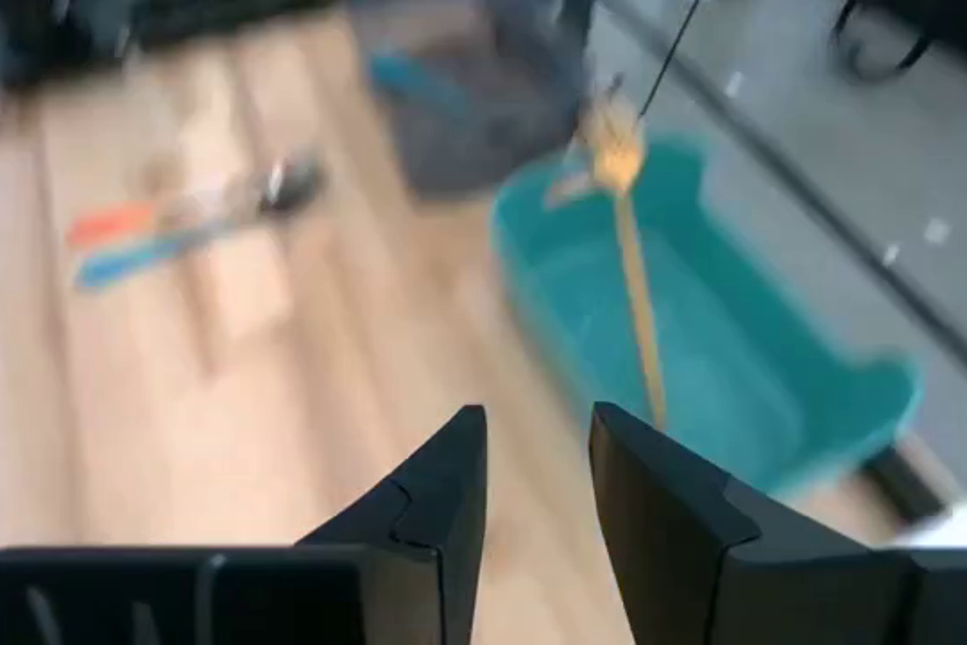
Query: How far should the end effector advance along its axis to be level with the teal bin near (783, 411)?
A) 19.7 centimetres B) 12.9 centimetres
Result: A)
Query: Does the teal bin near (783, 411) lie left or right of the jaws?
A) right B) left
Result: A)
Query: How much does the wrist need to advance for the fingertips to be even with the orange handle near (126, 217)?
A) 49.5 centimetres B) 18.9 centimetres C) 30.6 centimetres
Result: C)
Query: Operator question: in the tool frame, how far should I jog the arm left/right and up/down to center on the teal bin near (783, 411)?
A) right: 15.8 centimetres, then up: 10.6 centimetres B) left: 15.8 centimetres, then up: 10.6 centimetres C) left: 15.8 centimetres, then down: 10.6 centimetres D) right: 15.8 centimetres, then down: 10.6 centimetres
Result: D)
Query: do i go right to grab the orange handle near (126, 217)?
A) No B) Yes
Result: A)
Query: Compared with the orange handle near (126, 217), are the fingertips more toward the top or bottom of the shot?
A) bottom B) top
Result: A)
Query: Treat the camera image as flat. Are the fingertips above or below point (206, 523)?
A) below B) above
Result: B)
